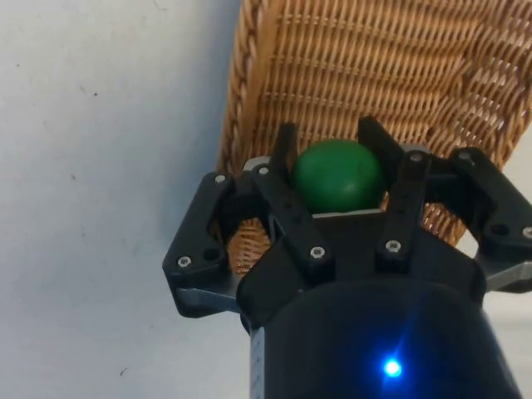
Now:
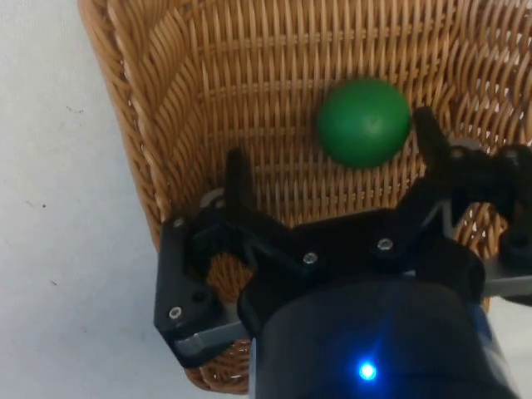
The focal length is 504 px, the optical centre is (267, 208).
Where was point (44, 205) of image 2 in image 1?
[96, 94]
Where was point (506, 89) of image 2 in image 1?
[515, 67]
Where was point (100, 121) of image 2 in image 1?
[178, 23]
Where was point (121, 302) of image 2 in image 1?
[130, 210]
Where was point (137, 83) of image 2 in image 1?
out of view
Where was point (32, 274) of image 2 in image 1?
[55, 164]
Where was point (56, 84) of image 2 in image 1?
out of view
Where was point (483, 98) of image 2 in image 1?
[494, 72]
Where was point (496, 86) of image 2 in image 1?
[508, 64]
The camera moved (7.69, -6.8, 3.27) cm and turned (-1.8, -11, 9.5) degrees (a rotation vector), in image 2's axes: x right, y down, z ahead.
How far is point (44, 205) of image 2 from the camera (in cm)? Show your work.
Match in image 1: (96, 94)
Lens distortion: small
With the camera's turn undone = (96, 94) rotated by (1.8, 11, -9.5) degrees = (181, 104)
Parallax in x = 181 - 44 = 137 px
Pixels from centre = 181 - 267 = -86 px
Depth = (focal length * move right - pixels from centre * move ahead) / parallax = (504 * 7.69 - (-86) * 3.27) / 137 = (3875.76 - (-281.22)) / 137 = 4156.98 / 137 = 30.3 cm
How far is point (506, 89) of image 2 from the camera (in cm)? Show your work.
Match in image 1: (515, 67)
Lens distortion: small
With the camera's turn undone = (515, 67) rotated by (1.8, 11, -9.5) degrees = (619, -22)
Parallax in x = 619 - 506 = 113 px
Pixels from centre = 619 - 267 = 352 px
Depth = (focal length * move right - pixels from centre * move ahead) / parallax = (504 * 7.69 - 352 * 3.27) / 113 = (3875.76 - 1151.04) / 113 = 2724.72 / 113 = 24.1 cm
